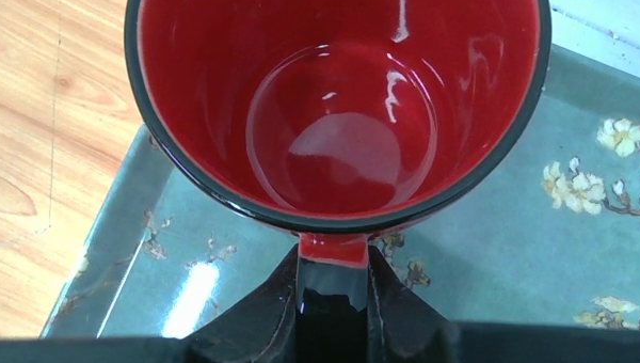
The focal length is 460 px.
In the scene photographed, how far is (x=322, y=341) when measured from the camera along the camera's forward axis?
9.8cm

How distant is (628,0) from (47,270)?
0.853 ft

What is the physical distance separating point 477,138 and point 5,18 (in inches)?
7.90

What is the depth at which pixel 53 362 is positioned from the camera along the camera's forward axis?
1.31 inches

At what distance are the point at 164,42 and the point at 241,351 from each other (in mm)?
72

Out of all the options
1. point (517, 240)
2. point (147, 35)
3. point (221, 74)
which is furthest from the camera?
point (517, 240)

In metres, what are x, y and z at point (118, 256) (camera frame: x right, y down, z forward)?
(-0.076, 0.029, 0.174)

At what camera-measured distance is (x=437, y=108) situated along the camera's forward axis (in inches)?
5.48

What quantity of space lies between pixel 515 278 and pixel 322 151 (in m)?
0.09

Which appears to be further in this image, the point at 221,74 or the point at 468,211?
the point at 468,211

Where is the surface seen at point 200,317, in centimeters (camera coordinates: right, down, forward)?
(-4.5, 5.1, 17.1)

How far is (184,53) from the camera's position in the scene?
112mm

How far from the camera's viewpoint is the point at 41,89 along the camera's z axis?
19.2cm

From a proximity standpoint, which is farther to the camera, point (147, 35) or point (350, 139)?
point (350, 139)

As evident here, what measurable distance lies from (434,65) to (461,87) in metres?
0.01

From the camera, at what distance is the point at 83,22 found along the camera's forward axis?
19.6 centimetres

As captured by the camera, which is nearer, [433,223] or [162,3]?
[162,3]

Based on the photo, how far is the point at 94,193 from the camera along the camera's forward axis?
0.18 m

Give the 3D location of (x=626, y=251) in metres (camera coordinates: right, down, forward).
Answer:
(0.118, 0.027, 0.171)

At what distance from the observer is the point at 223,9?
0.398 ft

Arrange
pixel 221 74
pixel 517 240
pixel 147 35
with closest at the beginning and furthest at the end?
pixel 147 35, pixel 221 74, pixel 517 240

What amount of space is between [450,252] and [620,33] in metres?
0.12

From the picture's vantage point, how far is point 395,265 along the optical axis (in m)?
0.17
